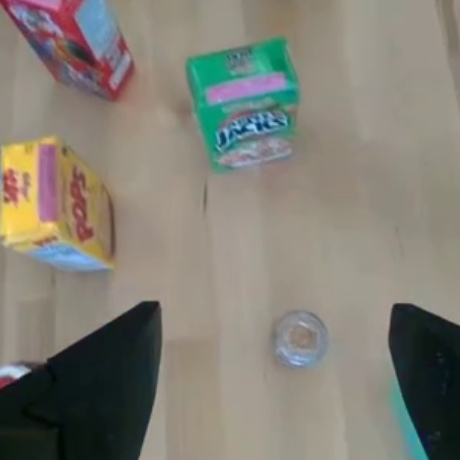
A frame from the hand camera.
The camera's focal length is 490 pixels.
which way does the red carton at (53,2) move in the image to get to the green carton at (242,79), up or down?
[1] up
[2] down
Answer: [2]
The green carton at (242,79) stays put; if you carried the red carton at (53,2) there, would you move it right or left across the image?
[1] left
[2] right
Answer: [2]
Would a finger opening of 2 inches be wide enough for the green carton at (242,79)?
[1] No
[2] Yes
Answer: [1]
